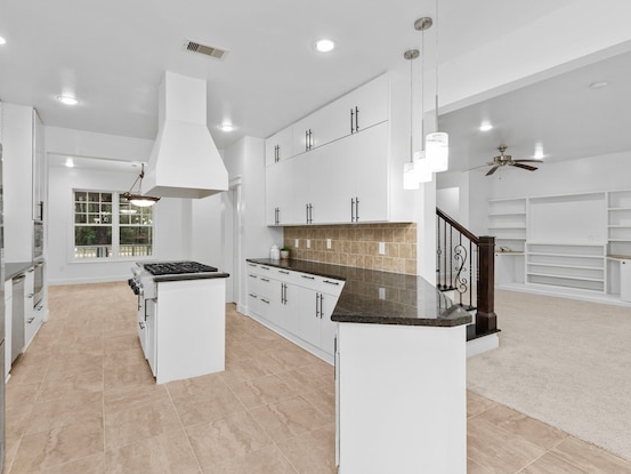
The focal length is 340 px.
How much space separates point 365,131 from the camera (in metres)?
3.30

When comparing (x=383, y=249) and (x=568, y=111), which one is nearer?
(x=383, y=249)

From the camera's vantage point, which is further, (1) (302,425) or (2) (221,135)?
(2) (221,135)

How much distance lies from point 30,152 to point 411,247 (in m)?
4.47

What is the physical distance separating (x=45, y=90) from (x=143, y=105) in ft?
3.05

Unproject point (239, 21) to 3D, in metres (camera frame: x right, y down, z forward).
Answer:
(-0.54, -1.53, 2.41)

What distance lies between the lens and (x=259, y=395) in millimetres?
2683

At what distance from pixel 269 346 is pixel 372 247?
5.21ft

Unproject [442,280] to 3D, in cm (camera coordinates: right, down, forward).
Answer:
(307, 105, 842)

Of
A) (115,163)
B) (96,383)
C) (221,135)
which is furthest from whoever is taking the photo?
(115,163)

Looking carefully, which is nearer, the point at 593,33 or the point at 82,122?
the point at 593,33

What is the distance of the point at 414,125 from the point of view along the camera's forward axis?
3.24m

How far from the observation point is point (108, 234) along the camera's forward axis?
864 centimetres

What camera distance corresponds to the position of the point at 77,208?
27.1 feet

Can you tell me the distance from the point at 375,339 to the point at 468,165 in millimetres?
6723

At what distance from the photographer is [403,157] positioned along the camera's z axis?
3196 mm

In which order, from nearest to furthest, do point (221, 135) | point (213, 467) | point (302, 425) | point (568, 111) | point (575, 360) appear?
point (213, 467)
point (302, 425)
point (575, 360)
point (568, 111)
point (221, 135)

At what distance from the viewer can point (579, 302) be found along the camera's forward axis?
21.1ft

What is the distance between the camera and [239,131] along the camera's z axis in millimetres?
4971

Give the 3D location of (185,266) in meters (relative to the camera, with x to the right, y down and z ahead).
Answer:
(-1.38, 0.31, 3.59)

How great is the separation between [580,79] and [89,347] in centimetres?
576

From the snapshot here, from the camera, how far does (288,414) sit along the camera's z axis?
7.91 feet

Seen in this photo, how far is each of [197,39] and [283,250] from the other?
3.15m
